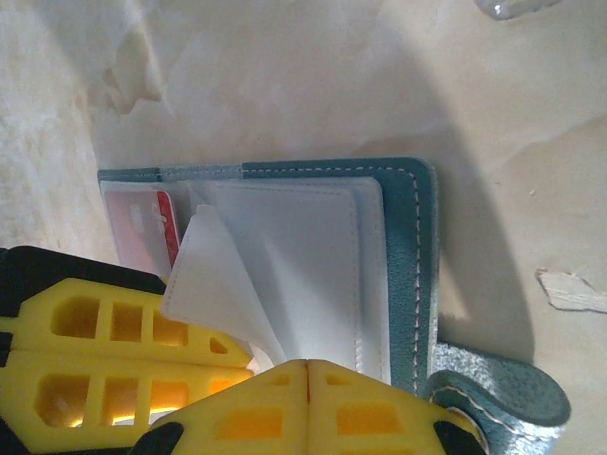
deeper object, pixel (547, 279) vs pixel (377, 298) = Pixel (377, 298)
pixel (525, 425)/pixel (120, 166) farther from lens = Pixel (120, 166)
lens-to-pixel (322, 370) distance = 83mm
pixel (120, 166) / pixel (525, 425) distance = 172mm
